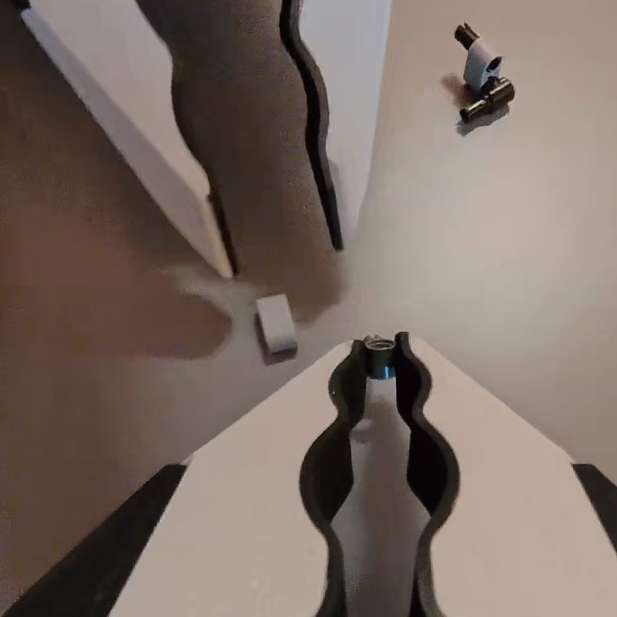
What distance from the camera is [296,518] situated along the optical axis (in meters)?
0.081

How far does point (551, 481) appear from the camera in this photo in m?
0.084

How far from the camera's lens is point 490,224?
0.183m

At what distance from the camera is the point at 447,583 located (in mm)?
70

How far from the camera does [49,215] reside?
0.196m

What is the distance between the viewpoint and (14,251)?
7.56 inches

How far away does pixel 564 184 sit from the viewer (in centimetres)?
18.6

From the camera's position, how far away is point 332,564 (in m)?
0.074

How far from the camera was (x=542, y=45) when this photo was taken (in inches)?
8.16
